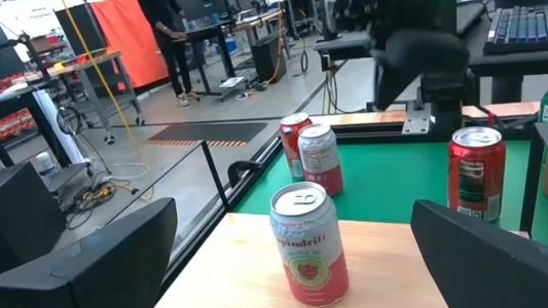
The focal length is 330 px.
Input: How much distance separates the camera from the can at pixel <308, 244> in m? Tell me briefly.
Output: Measured from the camera, the can at pixel <308, 244> is 0.31 m away.
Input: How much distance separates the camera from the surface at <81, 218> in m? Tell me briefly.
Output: Measured from the camera, the surface at <81, 218> is 2.55 m away.
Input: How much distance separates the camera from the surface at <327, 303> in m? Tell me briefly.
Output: Measured from the camera, the surface at <327, 303> is 0.35 m away.
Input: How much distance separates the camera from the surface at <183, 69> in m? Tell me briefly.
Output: Measured from the camera, the surface at <183, 69> is 4.46 m away.
